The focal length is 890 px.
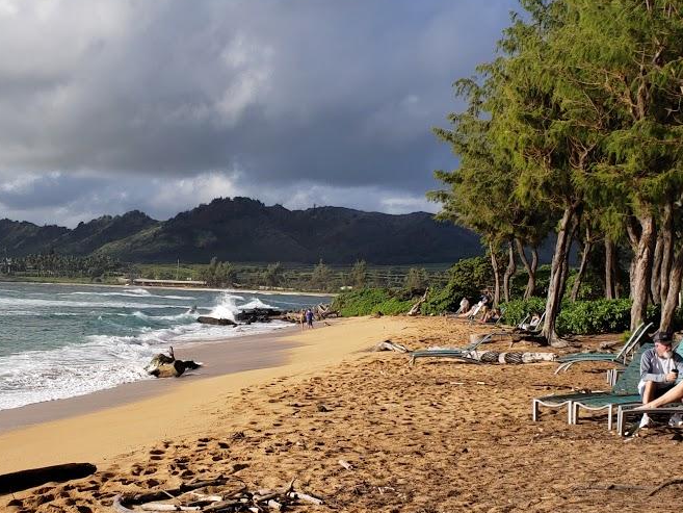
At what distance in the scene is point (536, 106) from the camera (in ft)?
66.6

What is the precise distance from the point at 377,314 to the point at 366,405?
4450 cm

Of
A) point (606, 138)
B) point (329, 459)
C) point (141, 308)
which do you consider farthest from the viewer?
point (141, 308)

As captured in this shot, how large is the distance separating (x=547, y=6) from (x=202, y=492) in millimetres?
17843

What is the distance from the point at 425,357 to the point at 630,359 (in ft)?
16.3

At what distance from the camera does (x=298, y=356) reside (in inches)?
1024

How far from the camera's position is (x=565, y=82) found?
61.6ft

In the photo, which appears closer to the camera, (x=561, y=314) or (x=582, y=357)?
(x=582, y=357)

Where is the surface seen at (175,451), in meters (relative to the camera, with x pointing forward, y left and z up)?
(8.83, 1.69, -1.97)

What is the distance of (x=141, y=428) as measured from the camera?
36.5 feet

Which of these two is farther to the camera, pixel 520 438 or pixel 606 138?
pixel 606 138

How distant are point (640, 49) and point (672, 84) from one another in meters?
1.42

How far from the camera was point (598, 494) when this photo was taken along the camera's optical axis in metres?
6.62

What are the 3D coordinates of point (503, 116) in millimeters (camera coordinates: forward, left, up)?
(20696, -3457, 3108)

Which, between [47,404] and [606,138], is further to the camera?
[606,138]

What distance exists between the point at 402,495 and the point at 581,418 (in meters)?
4.69

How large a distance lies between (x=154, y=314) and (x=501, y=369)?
139ft

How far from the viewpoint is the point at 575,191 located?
21396mm

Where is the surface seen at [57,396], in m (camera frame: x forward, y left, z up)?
(15.55, 5.16, -2.57)

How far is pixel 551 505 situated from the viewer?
6.33 m

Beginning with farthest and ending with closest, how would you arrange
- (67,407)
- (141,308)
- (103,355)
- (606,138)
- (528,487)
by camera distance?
(141,308)
(103,355)
(606,138)
(67,407)
(528,487)

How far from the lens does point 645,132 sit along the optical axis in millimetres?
17213

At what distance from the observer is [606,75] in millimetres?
18356
